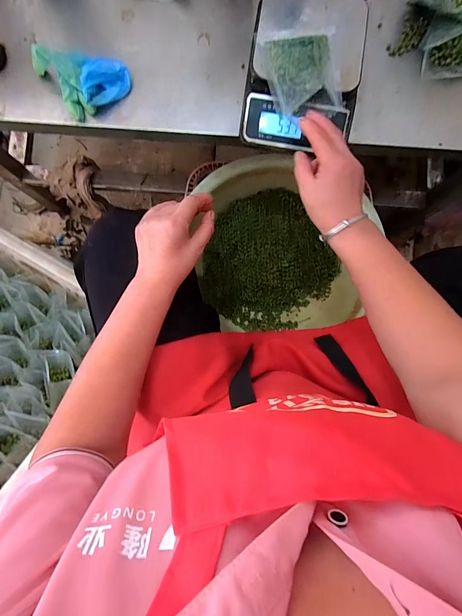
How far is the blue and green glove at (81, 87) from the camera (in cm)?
43.7
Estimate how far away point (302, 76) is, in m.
0.38
